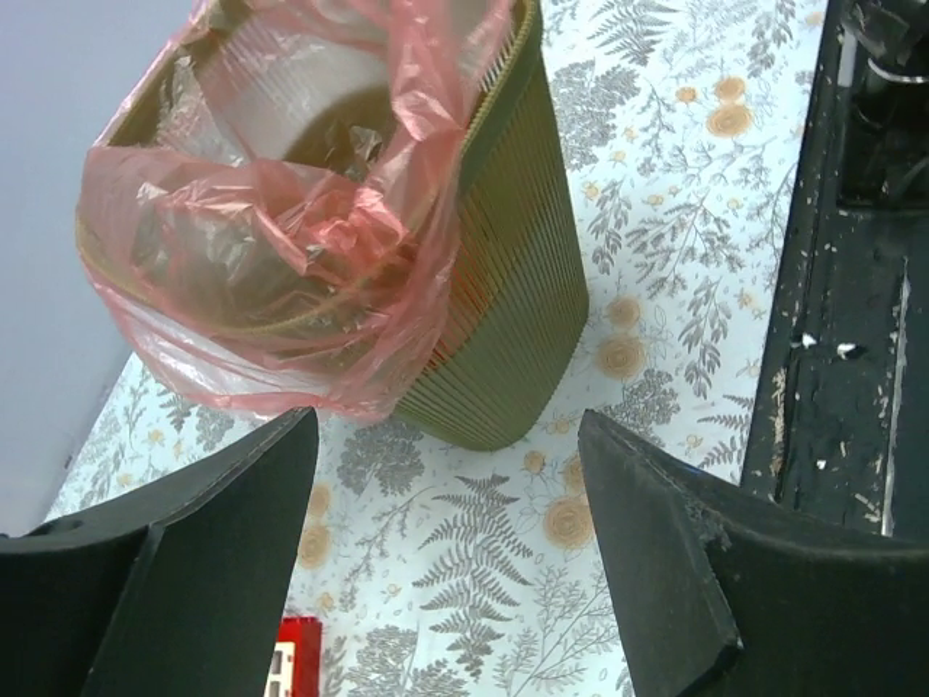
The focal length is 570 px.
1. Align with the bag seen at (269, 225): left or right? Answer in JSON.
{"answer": "left"}
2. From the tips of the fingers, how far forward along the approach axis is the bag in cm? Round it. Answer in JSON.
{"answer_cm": 9}
